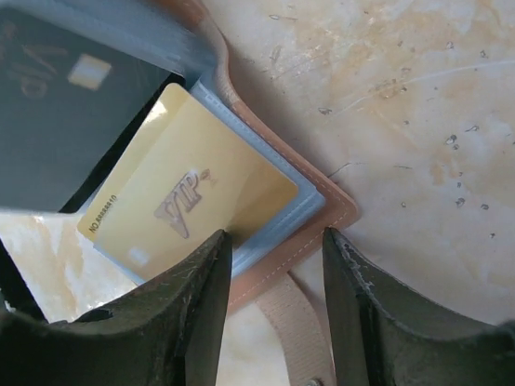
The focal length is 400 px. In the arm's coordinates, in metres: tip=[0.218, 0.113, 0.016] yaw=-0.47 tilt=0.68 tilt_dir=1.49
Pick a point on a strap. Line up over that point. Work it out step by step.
Strap: pixel (283, 303)
Where the gripper would land: (276, 236)
Gap right in the picture ≈ 0.000 m
Gap up in the picture ≈ -0.031 m
Picture right, in the arm's axes = (cos(yaw), sin(yaw)) = (cos(-0.47), sin(-0.47)) = (0.892, -0.453)
Picture up, in the arm's axes = (-sin(yaw), cos(yaw)) = (0.453, 0.892)
Move = gap right × picture right + gap up × picture up = 0.000 × (0.892, -0.453) + (-0.031) × (0.453, 0.892) = (-0.014, -0.028) m
New position = tip + move = (0.218, 0.113) + (-0.014, -0.028) = (0.204, 0.085) m
Distance to move = √((-0.014)² + (-0.028)²) = 0.031 m
Lined up to begin with (within 0.02 m)? 0.031 ≥ 0.02, so no
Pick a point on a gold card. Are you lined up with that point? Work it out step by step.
Gold card: pixel (192, 183)
Where the gripper would land: (276, 236)
Gap right in the picture ≈ -0.031 m
Gap up in the picture ≈ 0.019 m
Picture right, in the arm's axes = (cos(yaw), sin(yaw)) = (cos(-0.47), sin(-0.47)) = (0.892, -0.453)
Picture up, in the arm's axes = (-sin(yaw), cos(yaw)) = (0.453, 0.892)
Move = gap right × picture right + gap up × picture up = -0.031 × (0.892, -0.453) + 0.019 × (0.453, 0.892) = (-0.019, 0.031) m
New position = tip + move = (0.218, 0.113) + (-0.019, 0.031) = (0.199, 0.144) m
Distance to move = √((-0.019)² + 0.031²) = 0.036 m
Lined up (within 0.02 m)? 0.036 ≥ 0.02, so no
